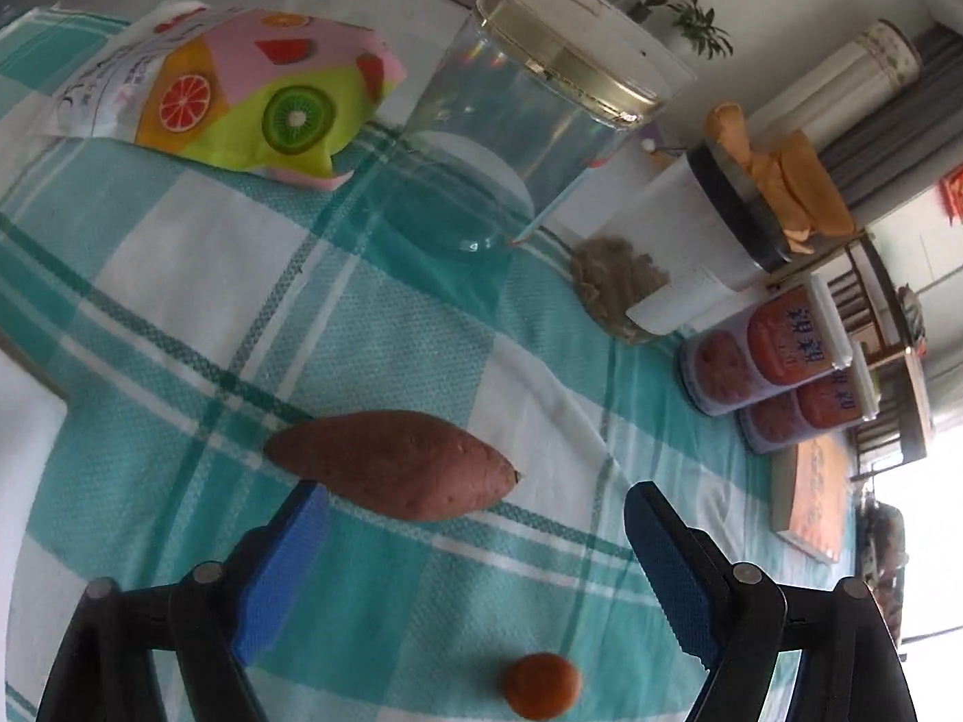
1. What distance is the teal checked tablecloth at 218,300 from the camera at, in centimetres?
Estimated at 14 centimetres.
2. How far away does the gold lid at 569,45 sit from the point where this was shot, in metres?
About 0.12 metres.
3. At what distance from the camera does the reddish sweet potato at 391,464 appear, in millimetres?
About 127 millimetres.
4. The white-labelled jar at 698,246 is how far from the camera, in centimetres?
Its depth is about 19 centimetres.
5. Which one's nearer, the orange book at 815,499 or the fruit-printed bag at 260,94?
The fruit-printed bag is nearer.
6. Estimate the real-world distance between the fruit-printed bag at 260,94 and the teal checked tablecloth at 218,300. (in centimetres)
approx 10 centimetres
